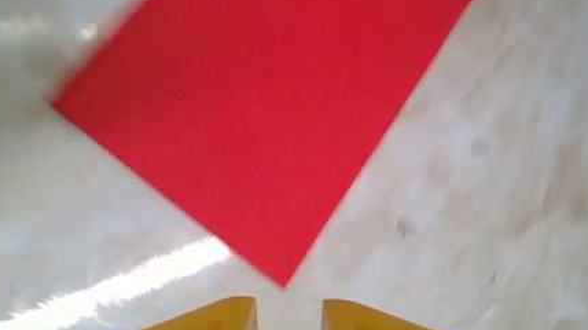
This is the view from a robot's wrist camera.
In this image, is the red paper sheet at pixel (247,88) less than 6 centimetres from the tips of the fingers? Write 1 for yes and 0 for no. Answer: 0
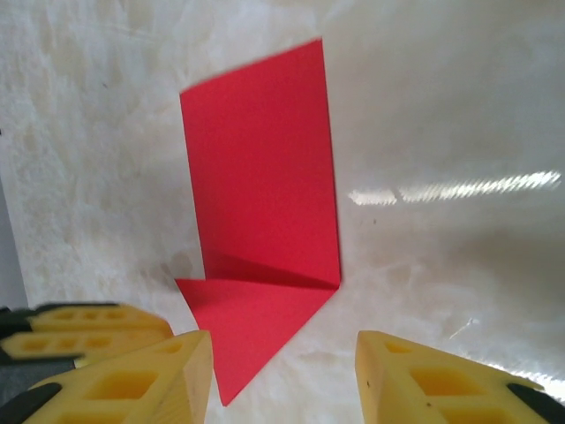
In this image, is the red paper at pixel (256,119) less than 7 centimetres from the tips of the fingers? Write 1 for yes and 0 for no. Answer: 0
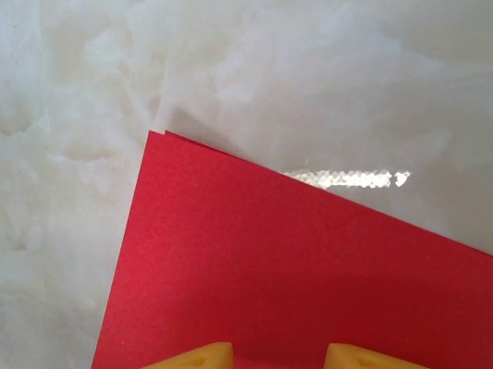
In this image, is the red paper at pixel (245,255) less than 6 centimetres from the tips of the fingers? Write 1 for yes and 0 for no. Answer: 1
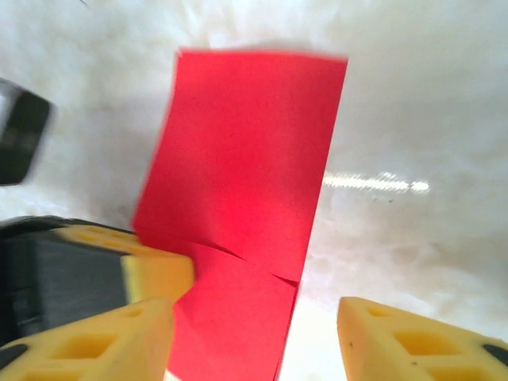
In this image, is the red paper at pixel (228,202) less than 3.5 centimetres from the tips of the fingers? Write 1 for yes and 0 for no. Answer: 0
